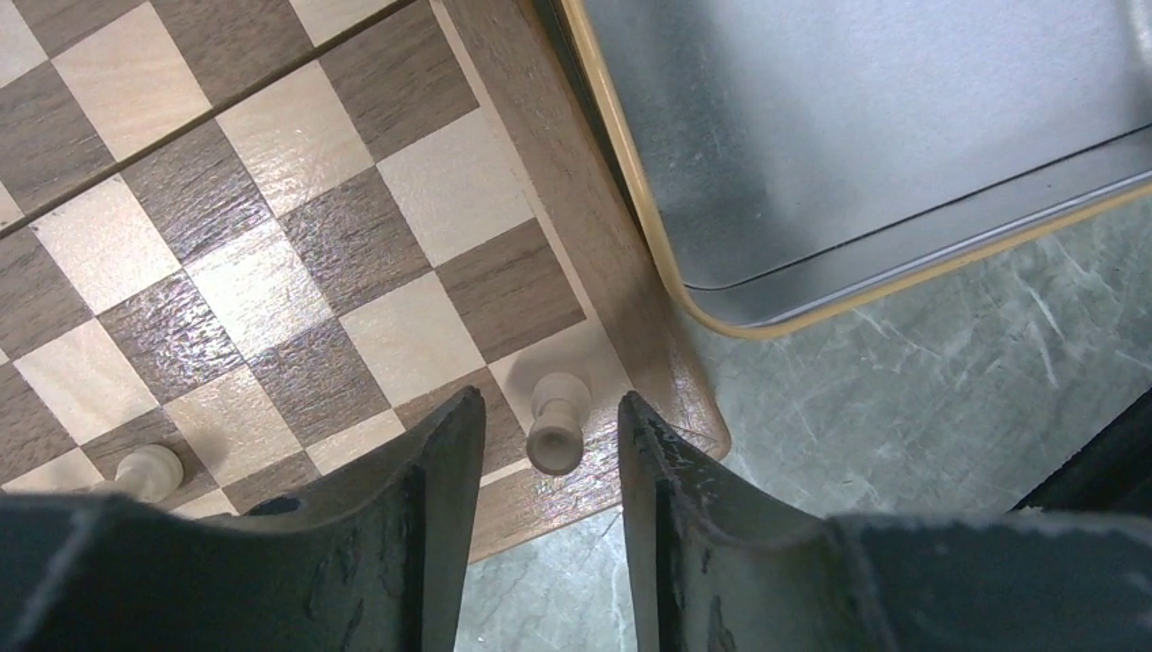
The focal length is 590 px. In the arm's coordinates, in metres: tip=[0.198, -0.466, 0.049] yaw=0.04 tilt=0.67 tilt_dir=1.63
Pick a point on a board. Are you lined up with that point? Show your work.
Board: at (258, 287)
Spot straight below the gripper: (550, 398)
Error right in the image ~ -0.080 m
Error up in the image ~ 0.025 m
Image right, in the arm's axes = (cos(yaw), sin(yaw)) = (cos(0.04), sin(0.04)) = (0.999, 0.040)
Image up, in the arm's axes = (-sin(yaw), cos(yaw)) = (-0.040, 0.999)
Move = error right * image right + error up * image up = -0.080 * (0.999, 0.040) + 0.025 * (-0.040, 0.999) = (-0.081, 0.022) m
New position = tip + move = (0.198, -0.466) + (-0.081, 0.022) = (0.117, -0.444) m
Distance to move = sqrt((-0.081)**2 + 0.022**2) = 0.084 m
Lined up (within 0.02 m)? 0.084 >= 0.02, so no
